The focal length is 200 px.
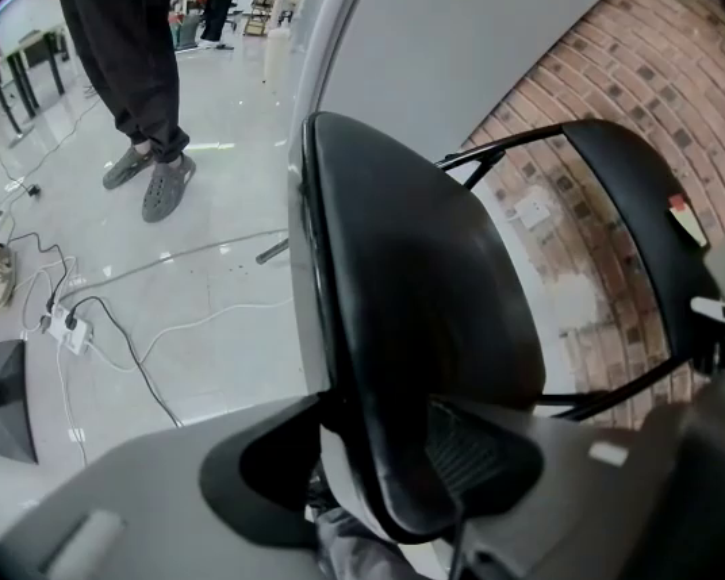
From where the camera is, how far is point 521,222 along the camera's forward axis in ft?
1.655

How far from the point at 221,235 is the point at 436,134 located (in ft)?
2.363

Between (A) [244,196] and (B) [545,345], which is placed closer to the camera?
(B) [545,345]

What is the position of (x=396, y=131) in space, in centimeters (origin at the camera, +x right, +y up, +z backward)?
(9.2, 44.0, -48.2)

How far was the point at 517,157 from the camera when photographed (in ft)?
1.528

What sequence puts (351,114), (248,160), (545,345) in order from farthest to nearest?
1. (248,160)
2. (545,345)
3. (351,114)

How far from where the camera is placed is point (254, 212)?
2.010 ft

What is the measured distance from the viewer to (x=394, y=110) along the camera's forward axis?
1.360 feet

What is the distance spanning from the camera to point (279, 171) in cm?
70.9

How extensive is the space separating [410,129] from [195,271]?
721mm

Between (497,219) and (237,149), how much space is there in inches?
40.41

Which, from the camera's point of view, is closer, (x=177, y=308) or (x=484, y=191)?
(x=177, y=308)

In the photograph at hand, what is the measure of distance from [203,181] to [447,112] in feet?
2.697

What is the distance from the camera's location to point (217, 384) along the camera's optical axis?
0.416 meters

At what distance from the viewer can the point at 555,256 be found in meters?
0.434

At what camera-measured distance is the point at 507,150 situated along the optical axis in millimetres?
485

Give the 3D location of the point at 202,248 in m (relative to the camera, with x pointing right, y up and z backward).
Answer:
(-0.475, 0.127, -0.515)
